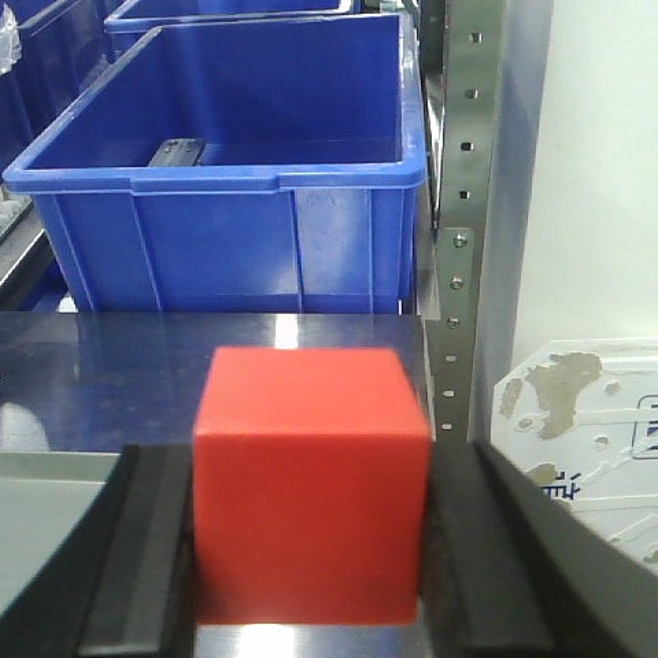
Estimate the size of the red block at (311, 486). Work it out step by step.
True span ≈ 4.2 cm
Edges: (311, 350), (311, 623)
Apparent span = 623 - 350 = 273 px
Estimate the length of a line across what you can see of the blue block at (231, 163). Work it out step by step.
True span ≈ 33.9 cm
Edges: (14, 163), (424, 163)
Apparent span = 424 - 14 = 410 px
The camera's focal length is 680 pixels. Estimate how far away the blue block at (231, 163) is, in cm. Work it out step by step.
Distance = focal length × true span / apparent span = 680 × 33.9 / 410 = 56.2 cm
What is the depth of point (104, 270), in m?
0.619
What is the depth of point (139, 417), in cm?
48.1
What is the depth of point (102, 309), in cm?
64.5
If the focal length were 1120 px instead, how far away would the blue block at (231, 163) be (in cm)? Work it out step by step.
Distance = focal length × true span / apparent span = 1120 × 33.9 / 410 = 92.6 cm
